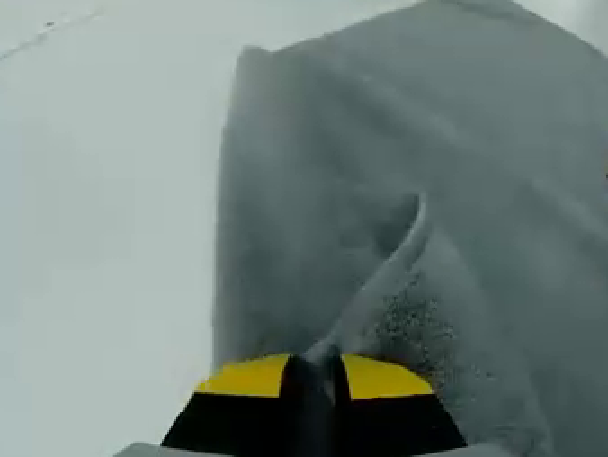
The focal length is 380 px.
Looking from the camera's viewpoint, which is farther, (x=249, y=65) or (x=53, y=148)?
(x=249, y=65)

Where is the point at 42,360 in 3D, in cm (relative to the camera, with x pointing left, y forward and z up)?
(10.4, 12.0, -5.5)

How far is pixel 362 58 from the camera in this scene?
0.841ft

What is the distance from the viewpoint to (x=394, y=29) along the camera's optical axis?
293 mm

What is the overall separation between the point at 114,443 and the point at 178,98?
0.191 meters

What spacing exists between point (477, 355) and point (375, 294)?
0.048 meters

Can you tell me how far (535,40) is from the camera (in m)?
0.333

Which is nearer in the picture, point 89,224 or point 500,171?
point 89,224

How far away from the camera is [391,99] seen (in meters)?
0.227

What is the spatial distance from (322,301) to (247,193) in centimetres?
6.2

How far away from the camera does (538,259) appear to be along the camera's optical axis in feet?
0.535

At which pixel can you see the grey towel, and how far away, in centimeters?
(509,211), 18.0 centimeters

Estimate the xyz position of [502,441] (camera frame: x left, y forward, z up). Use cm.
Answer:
(-7.2, 11.0, -8.0)

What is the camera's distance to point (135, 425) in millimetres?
112

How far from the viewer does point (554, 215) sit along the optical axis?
18.1 centimetres

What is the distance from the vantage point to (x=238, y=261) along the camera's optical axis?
15.3cm

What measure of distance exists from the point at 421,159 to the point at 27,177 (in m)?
0.221
